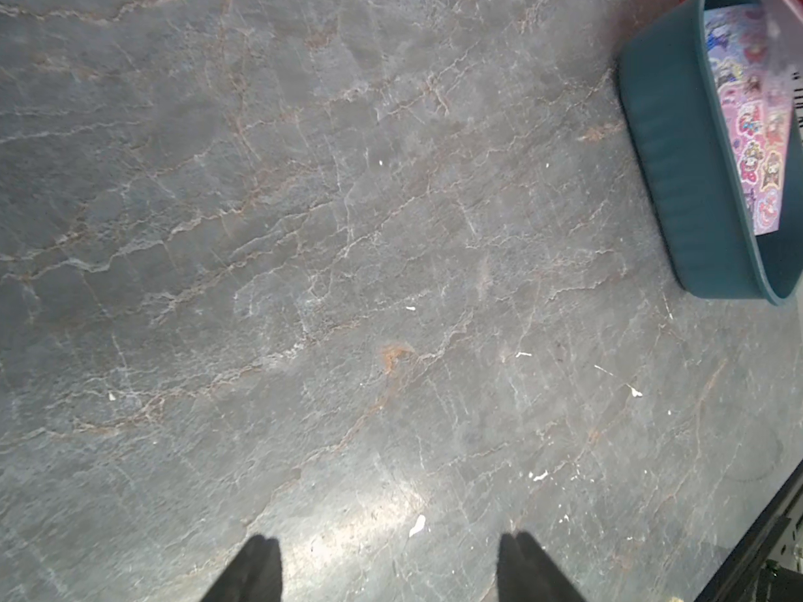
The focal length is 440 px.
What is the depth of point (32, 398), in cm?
14.4
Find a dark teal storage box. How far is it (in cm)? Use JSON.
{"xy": [728, 263], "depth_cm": 34.1}
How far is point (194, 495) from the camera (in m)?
0.17
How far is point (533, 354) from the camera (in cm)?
28.2
